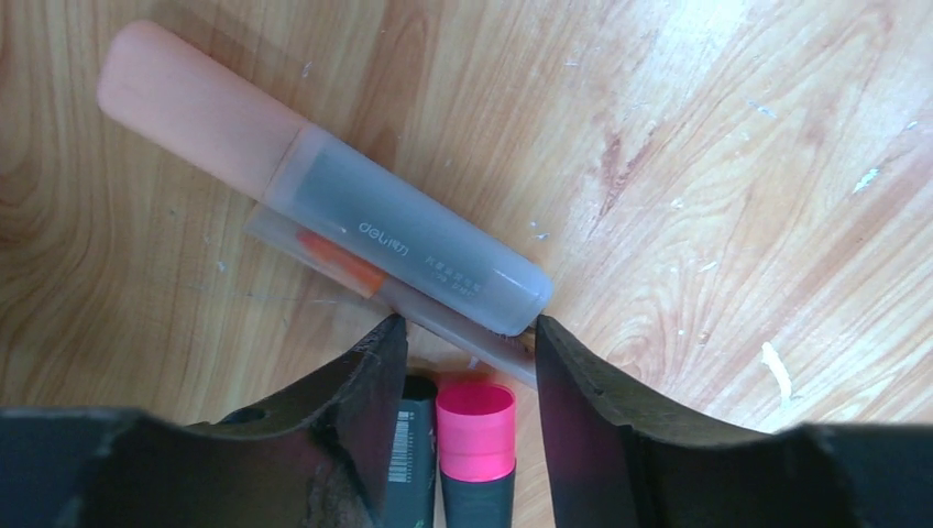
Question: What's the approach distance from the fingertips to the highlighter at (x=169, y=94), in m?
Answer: 0.014

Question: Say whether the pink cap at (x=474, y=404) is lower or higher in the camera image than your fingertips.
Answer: Lower.

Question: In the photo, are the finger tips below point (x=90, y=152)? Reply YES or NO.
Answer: YES.

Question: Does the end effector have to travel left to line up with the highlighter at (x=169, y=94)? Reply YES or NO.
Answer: YES.

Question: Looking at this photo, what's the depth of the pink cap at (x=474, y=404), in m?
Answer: 0.153

